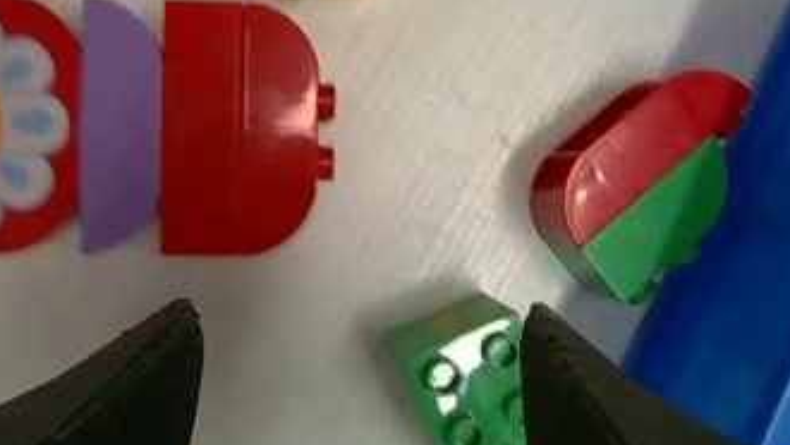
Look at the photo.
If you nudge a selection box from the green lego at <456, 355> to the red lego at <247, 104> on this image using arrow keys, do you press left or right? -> left
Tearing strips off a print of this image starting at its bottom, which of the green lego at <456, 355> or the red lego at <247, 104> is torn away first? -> the green lego
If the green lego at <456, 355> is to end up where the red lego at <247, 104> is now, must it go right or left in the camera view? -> left
